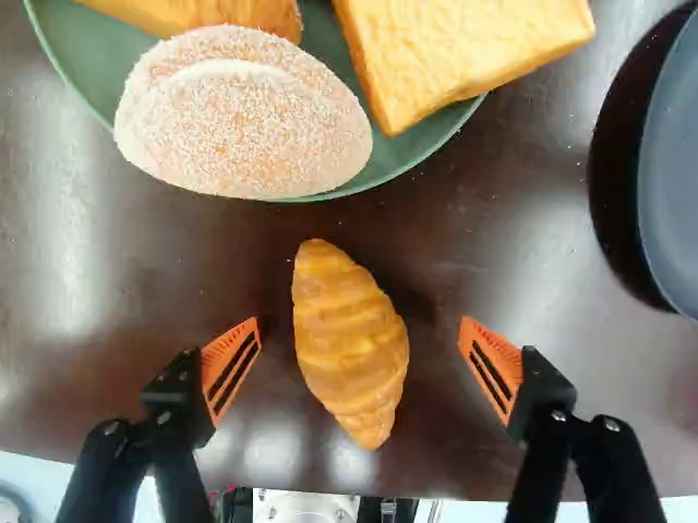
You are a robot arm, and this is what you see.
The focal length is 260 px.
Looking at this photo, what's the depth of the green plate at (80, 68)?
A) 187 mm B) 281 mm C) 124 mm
C)
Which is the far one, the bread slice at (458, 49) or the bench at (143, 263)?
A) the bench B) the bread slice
A)
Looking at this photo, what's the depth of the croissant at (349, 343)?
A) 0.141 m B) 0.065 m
A)
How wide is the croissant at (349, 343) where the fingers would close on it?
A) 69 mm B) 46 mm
A)
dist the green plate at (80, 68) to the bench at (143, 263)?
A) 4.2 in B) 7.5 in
A)
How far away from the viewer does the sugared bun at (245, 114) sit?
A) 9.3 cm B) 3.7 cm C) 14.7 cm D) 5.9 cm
A)
